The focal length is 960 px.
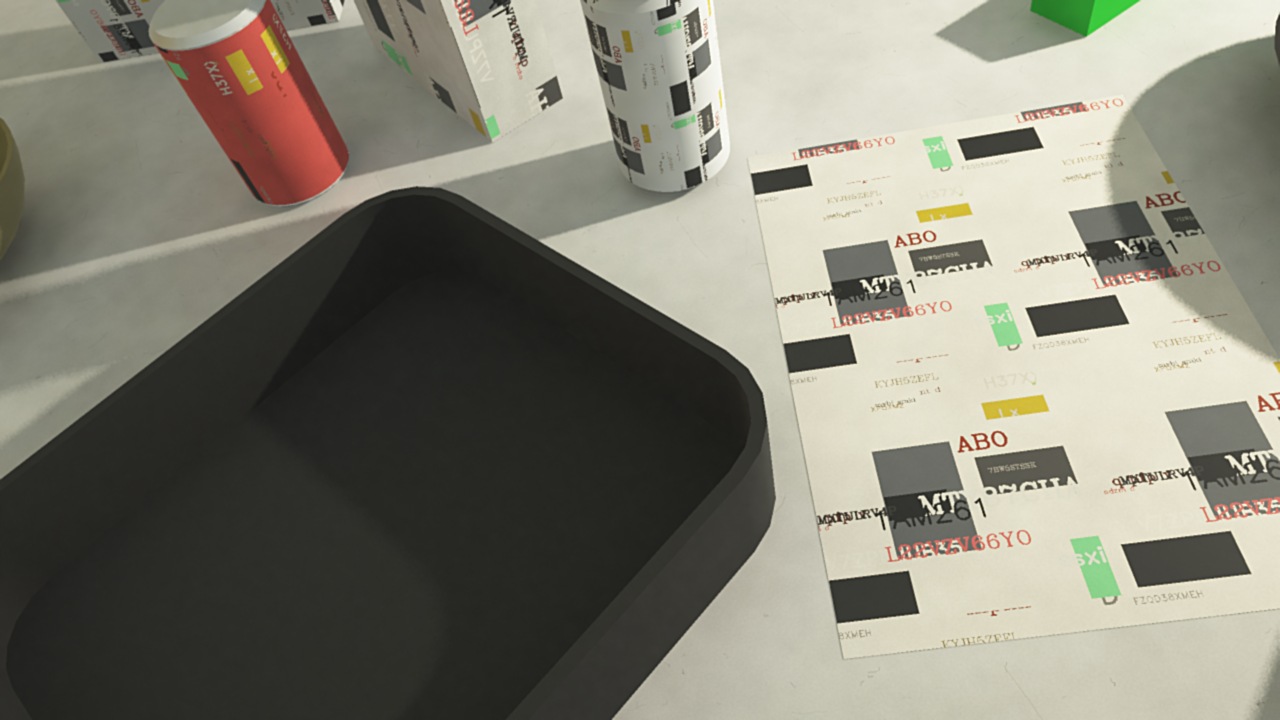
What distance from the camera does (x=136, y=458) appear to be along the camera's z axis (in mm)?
459

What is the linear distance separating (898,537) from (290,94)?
409 mm

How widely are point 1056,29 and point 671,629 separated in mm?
438

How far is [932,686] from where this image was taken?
361 mm

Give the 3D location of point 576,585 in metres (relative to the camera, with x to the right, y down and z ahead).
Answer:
(-0.027, 0.096, 0.407)

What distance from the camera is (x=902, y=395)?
0.440m

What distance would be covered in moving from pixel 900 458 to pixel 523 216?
260 mm

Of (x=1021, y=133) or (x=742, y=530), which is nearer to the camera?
(x=742, y=530)

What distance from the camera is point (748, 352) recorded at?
1.543 feet

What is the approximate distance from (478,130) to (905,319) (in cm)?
30.1

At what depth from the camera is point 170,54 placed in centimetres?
51.1

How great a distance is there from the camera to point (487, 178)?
0.583 m

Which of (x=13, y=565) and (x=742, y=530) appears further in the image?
(x=13, y=565)

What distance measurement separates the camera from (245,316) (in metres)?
0.468

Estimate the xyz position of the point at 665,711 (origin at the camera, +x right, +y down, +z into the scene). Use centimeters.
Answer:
(1.0, 13.6, 37.2)

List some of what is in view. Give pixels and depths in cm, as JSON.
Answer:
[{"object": "can", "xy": [253, 95], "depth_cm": 53.3}]

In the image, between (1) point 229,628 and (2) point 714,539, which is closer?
(2) point 714,539

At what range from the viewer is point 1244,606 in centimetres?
35.9
